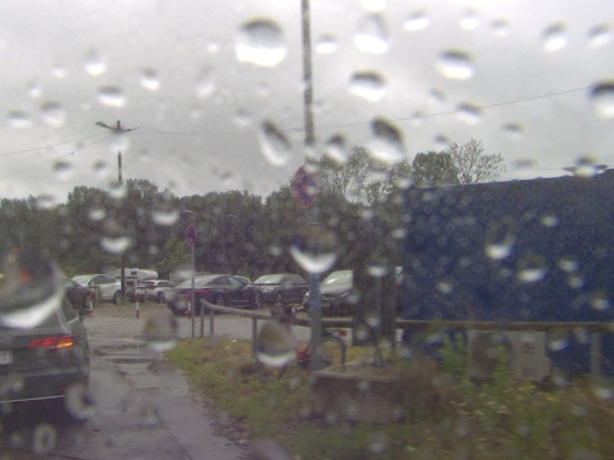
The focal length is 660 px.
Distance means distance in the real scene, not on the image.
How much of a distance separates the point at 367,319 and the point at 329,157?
1.59 m

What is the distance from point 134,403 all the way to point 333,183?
3481mm

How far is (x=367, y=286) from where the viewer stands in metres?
6.70

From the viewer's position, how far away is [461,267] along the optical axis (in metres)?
8.35

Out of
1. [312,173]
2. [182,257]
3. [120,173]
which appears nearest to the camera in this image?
[312,173]

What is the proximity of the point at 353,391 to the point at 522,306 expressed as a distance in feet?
9.94

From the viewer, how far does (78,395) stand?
6103 millimetres

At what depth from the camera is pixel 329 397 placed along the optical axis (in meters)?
5.99

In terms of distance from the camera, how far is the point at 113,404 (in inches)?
287

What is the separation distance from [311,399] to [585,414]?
2240 millimetres

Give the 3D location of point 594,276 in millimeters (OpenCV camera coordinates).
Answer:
(3129, 520, 7690)

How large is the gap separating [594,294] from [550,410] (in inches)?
96.4

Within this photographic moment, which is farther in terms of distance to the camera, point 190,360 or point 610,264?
point 190,360

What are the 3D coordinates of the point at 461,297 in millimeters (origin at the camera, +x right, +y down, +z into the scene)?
(1874, 807, 8347)

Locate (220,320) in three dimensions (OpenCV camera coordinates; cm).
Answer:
(-265, 267, 1988)

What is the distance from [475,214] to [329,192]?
247 centimetres

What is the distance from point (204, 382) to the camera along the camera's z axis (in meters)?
8.82

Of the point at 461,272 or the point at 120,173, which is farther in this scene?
the point at 120,173

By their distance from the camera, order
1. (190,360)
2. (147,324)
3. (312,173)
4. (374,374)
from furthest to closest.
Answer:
1. (147,324)
2. (190,360)
3. (312,173)
4. (374,374)

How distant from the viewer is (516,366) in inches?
262

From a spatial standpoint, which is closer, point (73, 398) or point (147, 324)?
point (73, 398)

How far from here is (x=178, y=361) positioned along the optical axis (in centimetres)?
1111

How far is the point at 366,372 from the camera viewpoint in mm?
6066
